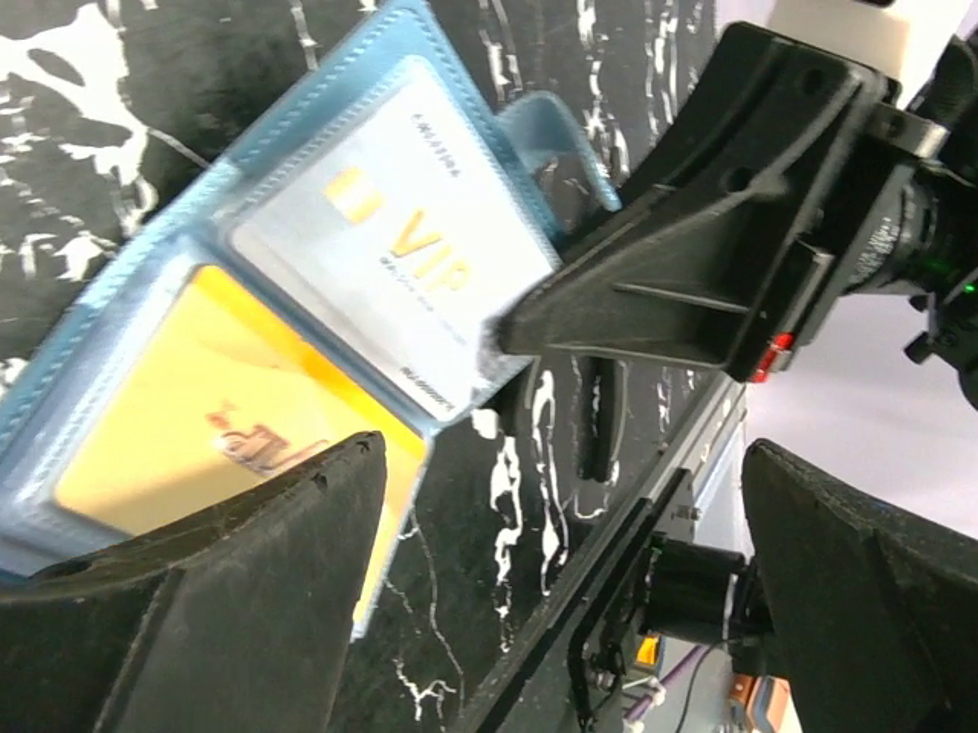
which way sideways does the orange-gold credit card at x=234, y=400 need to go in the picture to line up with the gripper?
right
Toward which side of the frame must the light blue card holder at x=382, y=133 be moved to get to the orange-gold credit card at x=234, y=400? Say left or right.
left
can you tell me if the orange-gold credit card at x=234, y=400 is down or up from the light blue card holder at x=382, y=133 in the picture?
down
